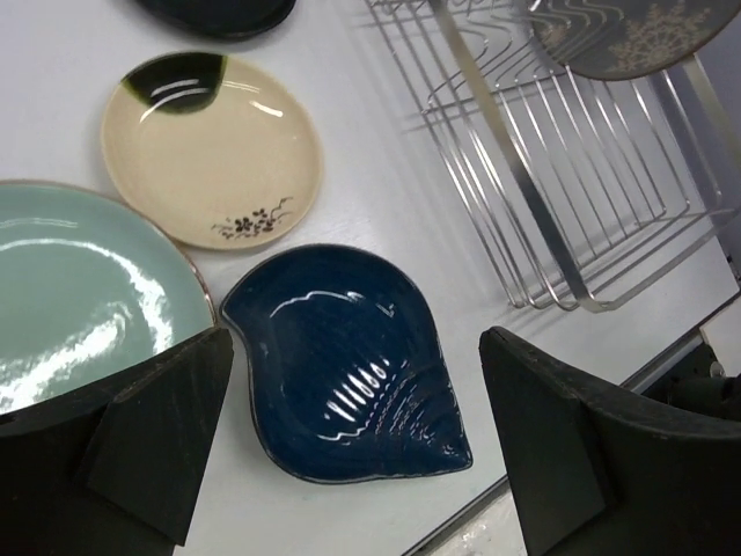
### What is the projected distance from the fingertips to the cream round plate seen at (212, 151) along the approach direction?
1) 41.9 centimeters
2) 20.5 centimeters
2) 20.5 centimeters

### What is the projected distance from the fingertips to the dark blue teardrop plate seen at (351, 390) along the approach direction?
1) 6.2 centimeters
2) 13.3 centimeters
1) 6.2 centimeters

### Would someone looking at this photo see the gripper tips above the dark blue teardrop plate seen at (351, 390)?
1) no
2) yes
2) yes

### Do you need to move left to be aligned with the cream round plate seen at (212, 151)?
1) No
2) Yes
2) Yes

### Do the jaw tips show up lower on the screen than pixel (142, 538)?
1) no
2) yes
1) no

